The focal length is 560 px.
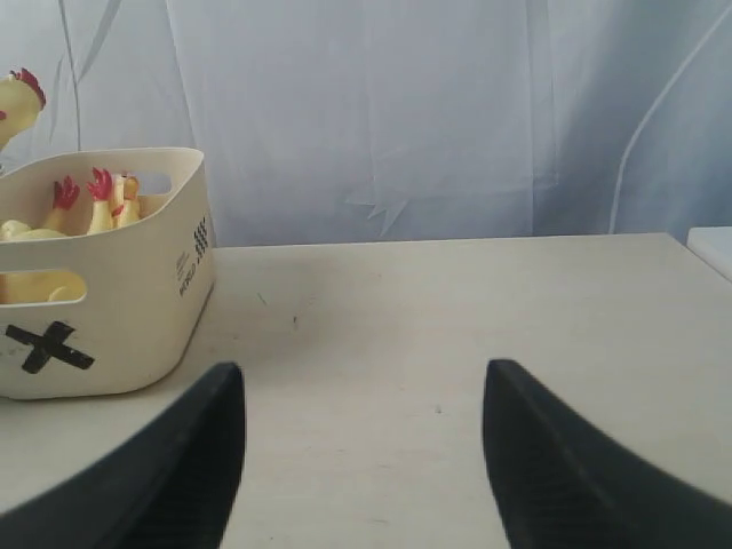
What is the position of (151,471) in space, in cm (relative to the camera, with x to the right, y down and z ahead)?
(-2.9, 3.0, 7.6)

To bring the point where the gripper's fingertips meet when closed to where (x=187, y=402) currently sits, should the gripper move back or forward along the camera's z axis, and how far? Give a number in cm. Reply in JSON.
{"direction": "back", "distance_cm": 2.3}

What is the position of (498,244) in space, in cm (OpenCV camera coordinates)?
(15.9, -0.7, 67.4)

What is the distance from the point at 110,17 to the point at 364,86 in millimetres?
337

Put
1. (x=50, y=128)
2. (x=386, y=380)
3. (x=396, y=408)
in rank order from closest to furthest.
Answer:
(x=396, y=408), (x=386, y=380), (x=50, y=128)

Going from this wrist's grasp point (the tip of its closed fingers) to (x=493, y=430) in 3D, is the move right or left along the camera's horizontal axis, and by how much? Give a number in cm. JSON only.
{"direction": "right", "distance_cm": 2.6}

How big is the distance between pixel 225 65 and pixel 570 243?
0.49m

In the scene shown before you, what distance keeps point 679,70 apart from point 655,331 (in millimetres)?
382

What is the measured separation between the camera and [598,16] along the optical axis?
26.90 inches

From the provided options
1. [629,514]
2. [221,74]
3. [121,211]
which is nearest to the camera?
[629,514]

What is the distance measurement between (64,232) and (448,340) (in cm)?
39.3

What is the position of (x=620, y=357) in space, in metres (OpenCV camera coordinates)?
(0.210, 0.088, 0.467)

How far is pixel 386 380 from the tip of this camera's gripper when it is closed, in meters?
0.34

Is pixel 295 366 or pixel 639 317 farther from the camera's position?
pixel 639 317

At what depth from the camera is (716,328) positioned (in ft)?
1.64

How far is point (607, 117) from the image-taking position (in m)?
0.74

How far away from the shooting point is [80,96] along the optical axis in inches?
30.87

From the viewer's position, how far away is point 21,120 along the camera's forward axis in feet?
1.93

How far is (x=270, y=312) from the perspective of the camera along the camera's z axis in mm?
552

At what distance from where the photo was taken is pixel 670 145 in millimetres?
746

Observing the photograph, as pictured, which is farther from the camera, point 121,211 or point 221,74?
point 221,74

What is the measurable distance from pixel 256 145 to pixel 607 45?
1.543 feet

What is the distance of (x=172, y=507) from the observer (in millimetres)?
78

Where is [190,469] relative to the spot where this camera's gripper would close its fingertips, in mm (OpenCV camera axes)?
(-26, 1, -34)

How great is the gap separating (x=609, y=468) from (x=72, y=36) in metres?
0.85

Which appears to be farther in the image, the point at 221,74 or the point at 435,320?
the point at 221,74

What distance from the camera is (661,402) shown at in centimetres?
41.7
